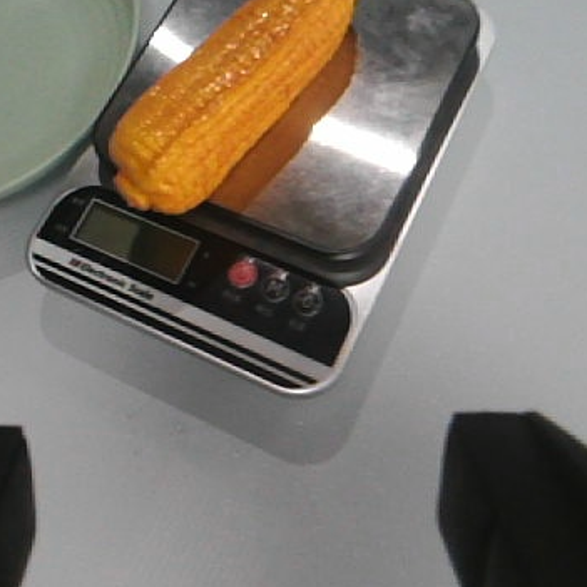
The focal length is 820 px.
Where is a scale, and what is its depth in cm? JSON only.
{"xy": [261, 281], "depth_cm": 33.7}
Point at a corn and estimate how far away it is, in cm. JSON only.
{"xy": [213, 106], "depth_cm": 31.3}
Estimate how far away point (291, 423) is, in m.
0.34
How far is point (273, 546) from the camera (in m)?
0.32
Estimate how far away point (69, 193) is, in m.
0.37
